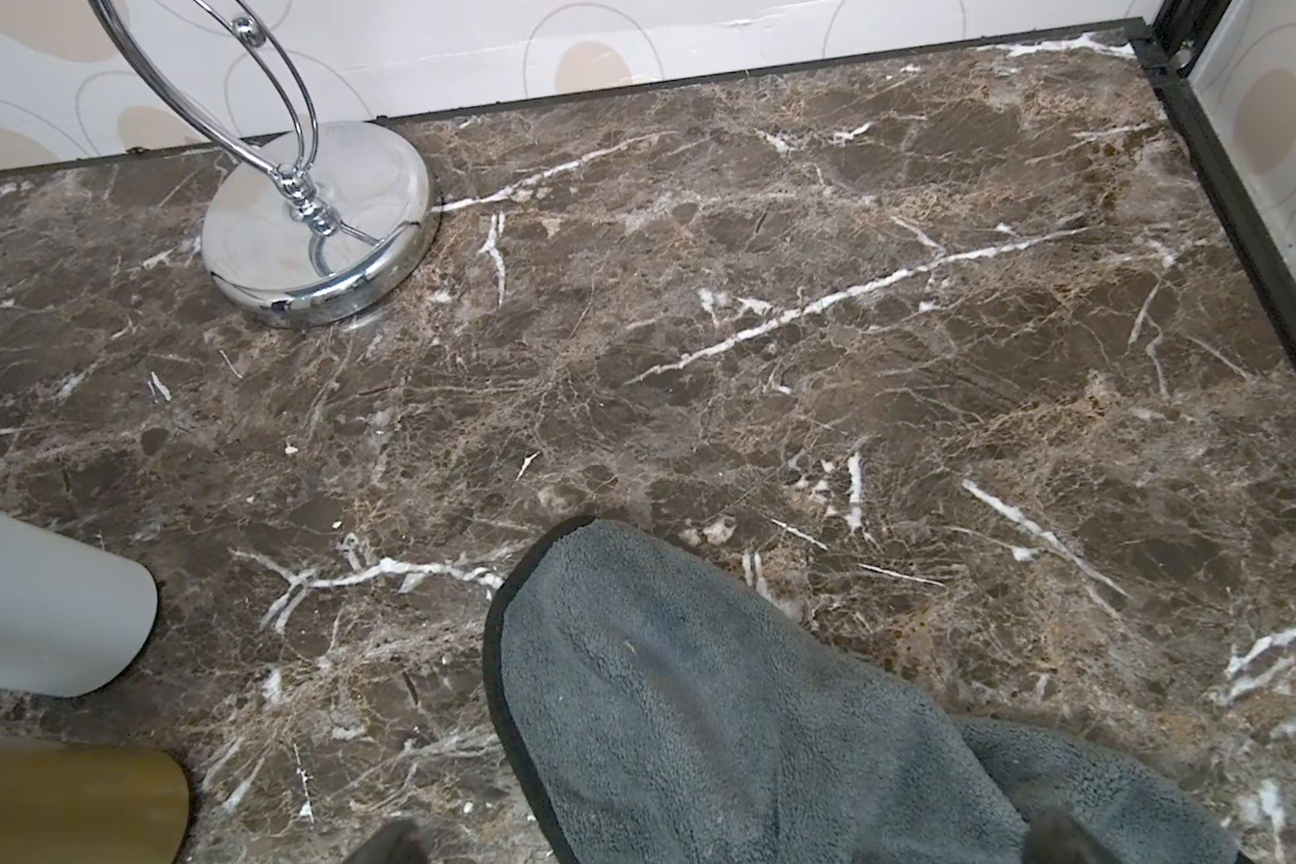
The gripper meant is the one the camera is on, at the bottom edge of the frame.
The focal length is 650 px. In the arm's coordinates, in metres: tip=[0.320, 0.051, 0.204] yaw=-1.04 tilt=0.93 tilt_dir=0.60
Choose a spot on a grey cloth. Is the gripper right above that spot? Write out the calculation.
Grey cloth: pixel (782, 828)
Where the gripper would land: (765, 835)
Offset right in the picture ~ 0.006 m
Offset up in the picture ~ 0.002 m
Picture right, in the arm's axes = (cos(yaw), sin(yaw)) = (cos(-1.04), sin(-1.04)) = (0.506, -0.862)
Picture up, in the arm's axes = (-sin(yaw), cos(yaw)) = (0.862, 0.506)
Move = offset right * picture right + offset up * picture up = 0.006 * (0.506, -0.862) + 0.002 * (0.862, 0.506) = (0.005, -0.004) m
Goal = tip + move = (0.320, 0.051) + (0.005, -0.004) = (0.325, 0.047) m
Distance to move = sqrt(0.005**2 + (-0.004)**2) = 0.006 m
Lined up (within 0.02 m)? 0.006 < 0.02, so yes
